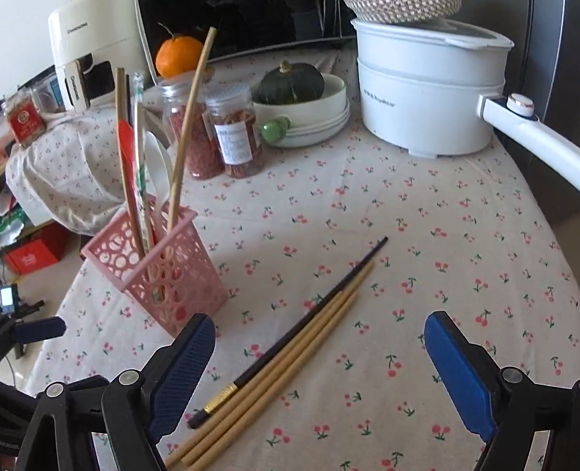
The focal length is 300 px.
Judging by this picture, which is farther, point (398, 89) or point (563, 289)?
point (398, 89)

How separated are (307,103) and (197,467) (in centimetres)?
40.6

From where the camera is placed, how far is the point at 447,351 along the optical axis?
8.4 cm

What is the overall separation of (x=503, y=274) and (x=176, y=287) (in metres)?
0.292

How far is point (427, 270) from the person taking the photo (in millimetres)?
253

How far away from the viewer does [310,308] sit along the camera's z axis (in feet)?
0.810

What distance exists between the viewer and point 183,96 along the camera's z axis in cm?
31.6

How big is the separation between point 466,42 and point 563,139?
150 millimetres

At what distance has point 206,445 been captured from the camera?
0.170m

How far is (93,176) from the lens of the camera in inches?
21.75

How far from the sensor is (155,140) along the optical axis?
0.187 m

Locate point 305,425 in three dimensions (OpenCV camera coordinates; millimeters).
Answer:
(8, 134, 178)

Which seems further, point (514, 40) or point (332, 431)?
point (514, 40)

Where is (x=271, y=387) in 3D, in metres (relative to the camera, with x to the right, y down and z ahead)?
(-0.016, 0.112, 0.199)

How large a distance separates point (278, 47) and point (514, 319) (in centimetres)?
58.1

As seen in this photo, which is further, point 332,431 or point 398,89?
point 398,89

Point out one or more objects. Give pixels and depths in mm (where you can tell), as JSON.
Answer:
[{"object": "long handle", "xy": [563, 152], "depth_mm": 195}, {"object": "green squash", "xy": [291, 85], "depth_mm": 377}, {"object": "air fryer", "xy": [88, 38]}]

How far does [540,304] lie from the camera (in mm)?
197
